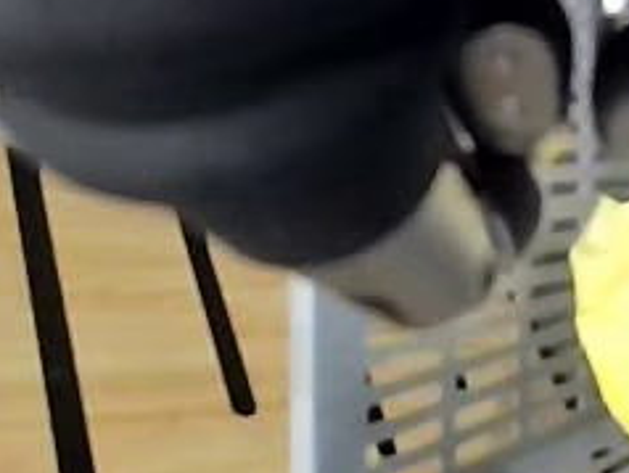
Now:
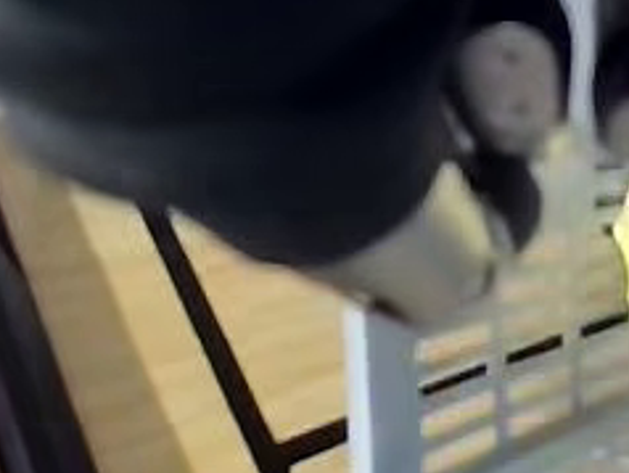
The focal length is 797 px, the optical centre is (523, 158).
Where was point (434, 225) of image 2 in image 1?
on the gripper
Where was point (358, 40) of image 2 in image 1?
on the gripper
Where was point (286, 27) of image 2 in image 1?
on the gripper
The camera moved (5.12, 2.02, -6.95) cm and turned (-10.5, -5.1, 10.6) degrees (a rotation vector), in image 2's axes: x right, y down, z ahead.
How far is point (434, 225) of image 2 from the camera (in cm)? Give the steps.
Same point in image 1: it moves with the camera, so can't triangulate
Estimated depth ≈ 8.9 cm
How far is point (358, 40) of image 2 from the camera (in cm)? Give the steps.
Same point in image 1: it moves with the camera, so can't triangulate
Estimated depth ≈ 6.2 cm
